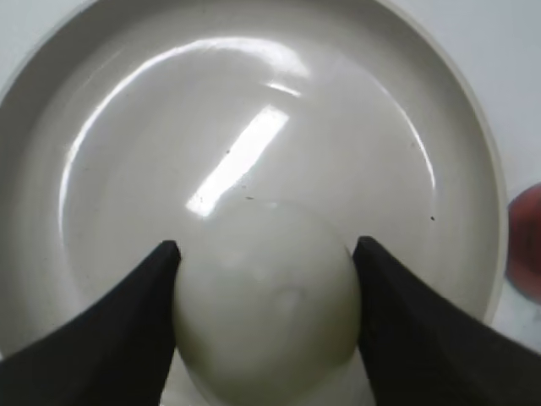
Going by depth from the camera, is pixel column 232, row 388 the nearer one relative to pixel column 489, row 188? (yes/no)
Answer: Yes.
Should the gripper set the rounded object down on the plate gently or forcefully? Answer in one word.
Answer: Gently
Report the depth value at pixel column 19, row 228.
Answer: Around 18.3 centimeters.
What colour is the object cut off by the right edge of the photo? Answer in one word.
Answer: Red
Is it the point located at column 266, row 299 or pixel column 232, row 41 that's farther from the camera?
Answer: Pixel column 232, row 41.
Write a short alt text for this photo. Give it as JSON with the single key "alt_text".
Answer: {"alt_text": "A pale rounded object between two dark gripper fingers above a shiny round plate"}
